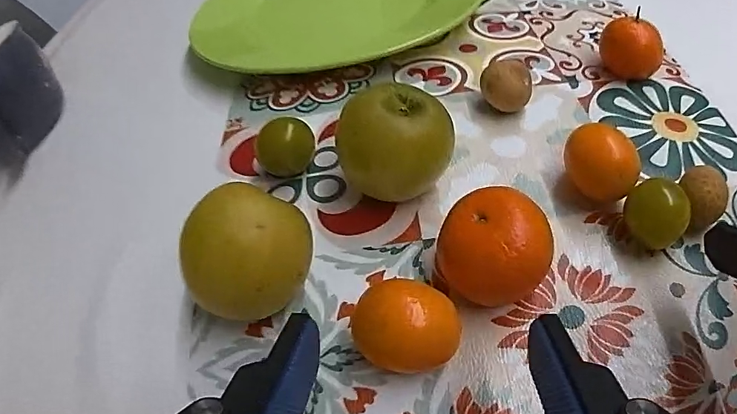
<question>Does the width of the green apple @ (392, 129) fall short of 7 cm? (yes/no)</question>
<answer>Yes.</answer>
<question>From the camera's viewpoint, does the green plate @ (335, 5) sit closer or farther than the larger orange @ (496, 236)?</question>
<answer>farther</answer>
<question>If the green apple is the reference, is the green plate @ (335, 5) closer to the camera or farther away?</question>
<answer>farther</answer>
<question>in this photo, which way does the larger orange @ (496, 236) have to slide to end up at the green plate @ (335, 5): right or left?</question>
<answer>left</answer>
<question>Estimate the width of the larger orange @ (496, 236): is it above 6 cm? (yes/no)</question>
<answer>No.</answer>
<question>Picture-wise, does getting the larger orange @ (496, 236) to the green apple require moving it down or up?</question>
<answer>up</answer>
